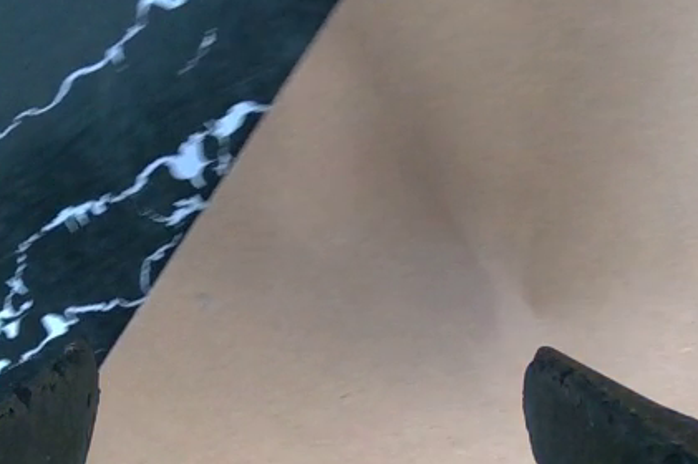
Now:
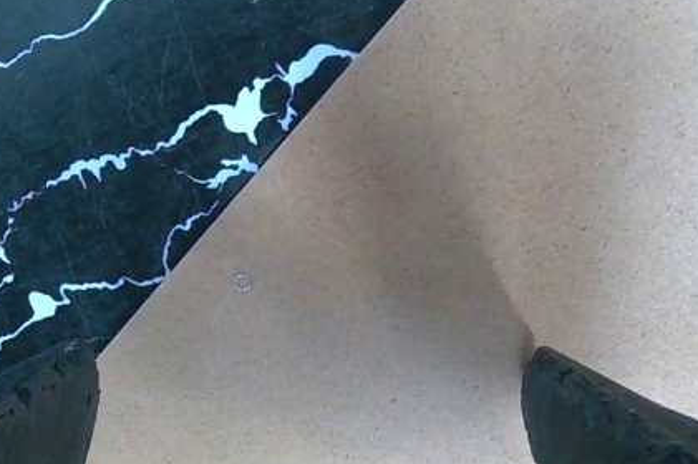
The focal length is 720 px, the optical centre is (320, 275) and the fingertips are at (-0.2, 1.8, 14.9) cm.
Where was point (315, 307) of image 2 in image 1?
[266, 320]
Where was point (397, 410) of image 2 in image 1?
[348, 404]
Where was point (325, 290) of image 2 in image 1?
[272, 306]
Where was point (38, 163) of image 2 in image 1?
[35, 212]
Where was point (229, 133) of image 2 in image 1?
[177, 180]
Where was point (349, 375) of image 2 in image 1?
[302, 376]
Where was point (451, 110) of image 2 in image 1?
[349, 152]
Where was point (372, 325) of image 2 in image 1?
[315, 333]
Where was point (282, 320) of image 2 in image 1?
[241, 332]
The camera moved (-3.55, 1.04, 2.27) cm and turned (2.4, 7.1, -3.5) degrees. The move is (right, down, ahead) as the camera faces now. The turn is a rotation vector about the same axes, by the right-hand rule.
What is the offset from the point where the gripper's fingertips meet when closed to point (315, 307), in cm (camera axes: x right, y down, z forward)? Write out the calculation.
Same point in image 1: (266, 320)
Lens distortion: small
Corrected for the turn = (266, 320) rotated by (-2.4, -7.1, 3.5) degrees = (171, 345)
Parallax in x = 171 - 315 = -144 px
Pixels from centre = 171 - 320 = -149 px
Depth = (focal length * move right - pixels from centre * move ahead) / parallax = (720 * (-3.55) - (-149) * 2.27) / (-144) = (-2556 - (-338.23)) / (-144) = -2217.77 / (-144) = 15.4 cm
Right of the camera = (x - centre x) * depth / focal length = (315 - 320) * 15.4 / 720 = -0.1 cm
Down from the camera = (y - centre y) * depth / focal length = (307 - 275) * 15.4 / 720 = 0.7 cm
Offset = (right, down, depth) - fingertips = (-0.1, 0.7, 15.4) - (-0.2, 1.8, 14.9) = (0.1, -1.1, 0.5) cm
Between the fingers? maybe
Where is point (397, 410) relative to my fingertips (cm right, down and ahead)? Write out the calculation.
Same point in image 1: (348, 404)
Lens distortion: small
Corrected for the turn = (348, 404) rotated by (-2.4, -7.1, 3.5) degrees = (250, 435)
Parallax in x = 250 - 397 = -147 px
Pixels from centre = 250 - 320 = -70 px
Depth = (focal length * move right - pixels from centre * move ahead) / parallax = (720 * (-3.55) - (-70) * 2.27) / (-147) = (-2556 - (-158.9)) / (-147) = -2397.1 / (-147) = 16.3 cm
Right of the camera = (x - centre x) * depth / focal length = (397 - 320) * 16.3 / 720 = 1.7 cm
Down from the camera = (y - centre y) * depth / focal length = (410 - 275) * 16.3 / 720 = 3.1 cm
Offset = (right, down, depth) - fingertips = (1.7, 3.1, 16.3) - (-0.2, 1.8, 14.9) = (1.9, 1.3, 1.4) cm
Between the fingers? no
